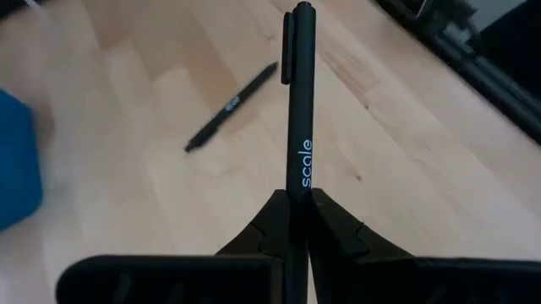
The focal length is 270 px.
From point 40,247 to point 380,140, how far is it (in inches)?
15.05

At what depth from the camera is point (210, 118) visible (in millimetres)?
314

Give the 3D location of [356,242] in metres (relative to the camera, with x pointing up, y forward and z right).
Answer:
(-0.021, 0.064, 0.019)

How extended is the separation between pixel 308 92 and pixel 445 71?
0.807 feet

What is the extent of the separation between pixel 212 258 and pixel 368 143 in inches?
10.01

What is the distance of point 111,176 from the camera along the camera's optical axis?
0.315m

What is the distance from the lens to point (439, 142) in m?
0.254

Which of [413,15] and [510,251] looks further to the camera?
[413,15]

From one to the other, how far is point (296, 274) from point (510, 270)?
0.068 meters

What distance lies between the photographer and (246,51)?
1.108ft

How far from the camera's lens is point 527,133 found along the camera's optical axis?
0.242m

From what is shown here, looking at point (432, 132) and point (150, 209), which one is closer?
point (432, 132)

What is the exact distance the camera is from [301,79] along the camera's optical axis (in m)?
0.104

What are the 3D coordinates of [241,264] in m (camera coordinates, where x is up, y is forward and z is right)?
(-0.014, 0.034, -0.004)

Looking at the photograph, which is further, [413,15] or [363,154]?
[413,15]

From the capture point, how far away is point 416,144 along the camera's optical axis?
0.845 feet

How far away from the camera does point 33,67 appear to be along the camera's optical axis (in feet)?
1.352

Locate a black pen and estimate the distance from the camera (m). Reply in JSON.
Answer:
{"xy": [295, 100], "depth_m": 0.103}
